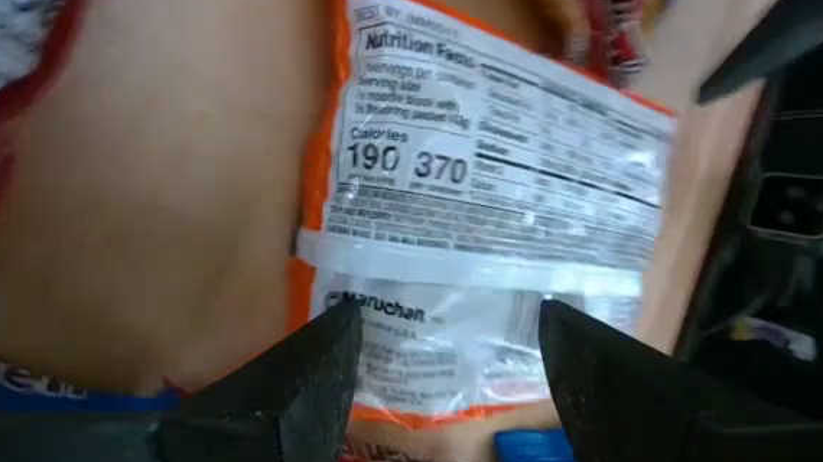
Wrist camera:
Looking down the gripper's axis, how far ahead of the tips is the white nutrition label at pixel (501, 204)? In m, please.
0.014m
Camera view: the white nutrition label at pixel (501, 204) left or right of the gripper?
right
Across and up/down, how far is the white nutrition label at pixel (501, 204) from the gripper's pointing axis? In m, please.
right 0.014m; up 0.023m
